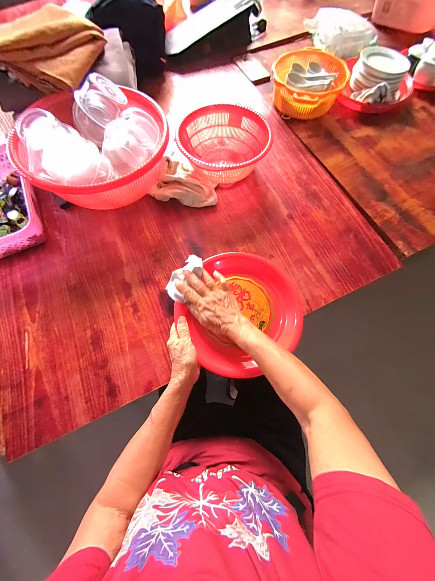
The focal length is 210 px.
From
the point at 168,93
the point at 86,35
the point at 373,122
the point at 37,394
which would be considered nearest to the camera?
the point at 37,394

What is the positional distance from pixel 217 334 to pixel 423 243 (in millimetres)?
536

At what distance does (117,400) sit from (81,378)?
3.51 inches

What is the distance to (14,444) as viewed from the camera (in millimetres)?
389

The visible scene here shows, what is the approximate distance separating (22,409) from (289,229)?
0.70 meters

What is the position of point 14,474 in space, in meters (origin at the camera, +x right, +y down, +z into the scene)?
(-0.899, 0.812, 0.927)

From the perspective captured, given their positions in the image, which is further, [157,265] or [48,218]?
[48,218]

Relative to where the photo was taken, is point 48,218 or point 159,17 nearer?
point 48,218

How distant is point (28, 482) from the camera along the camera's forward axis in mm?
956

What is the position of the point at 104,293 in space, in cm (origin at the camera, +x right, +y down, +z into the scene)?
(-26.3, 0.7, 48.7)

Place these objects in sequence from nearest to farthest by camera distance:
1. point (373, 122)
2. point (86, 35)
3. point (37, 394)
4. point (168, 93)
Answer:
point (37, 394)
point (86, 35)
point (373, 122)
point (168, 93)

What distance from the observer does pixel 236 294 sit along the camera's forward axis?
465 mm

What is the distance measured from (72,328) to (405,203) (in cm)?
86.4

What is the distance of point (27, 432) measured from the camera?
400 mm

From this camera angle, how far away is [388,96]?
2.047 ft

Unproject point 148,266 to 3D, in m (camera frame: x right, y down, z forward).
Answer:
(-0.167, -0.058, 0.505)

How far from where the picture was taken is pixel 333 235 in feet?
1.71

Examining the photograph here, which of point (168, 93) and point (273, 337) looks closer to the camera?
point (273, 337)

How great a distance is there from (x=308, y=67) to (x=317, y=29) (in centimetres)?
29.4

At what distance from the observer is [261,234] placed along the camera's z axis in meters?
0.53

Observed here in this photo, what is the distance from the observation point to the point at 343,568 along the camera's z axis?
0.15 metres

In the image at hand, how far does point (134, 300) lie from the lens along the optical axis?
47.8cm

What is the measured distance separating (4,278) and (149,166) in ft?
1.46
